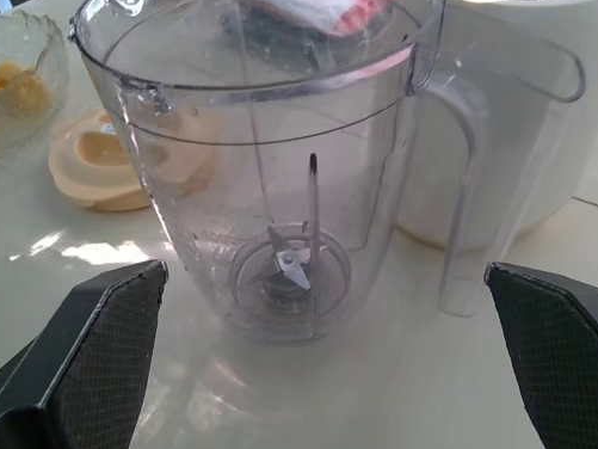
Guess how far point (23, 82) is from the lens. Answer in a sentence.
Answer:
The camera sees point (23, 82) at a depth of 388 mm.
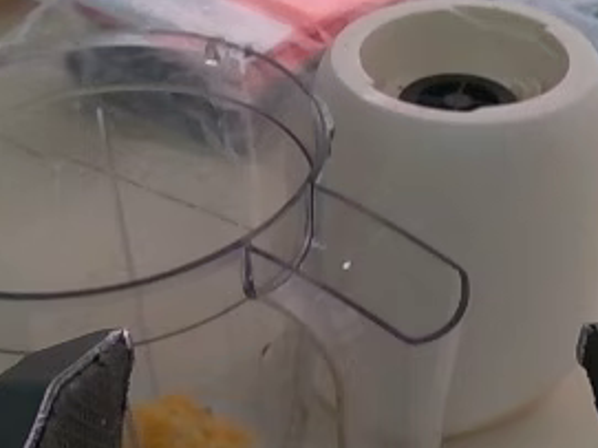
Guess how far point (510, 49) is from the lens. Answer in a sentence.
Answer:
The camera sees point (510, 49) at a depth of 356 mm.
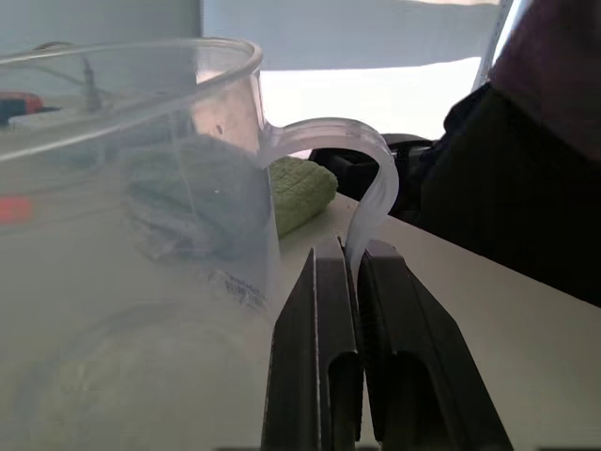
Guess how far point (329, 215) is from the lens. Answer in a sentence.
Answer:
The camera sees point (329, 215) at a depth of 309 mm.
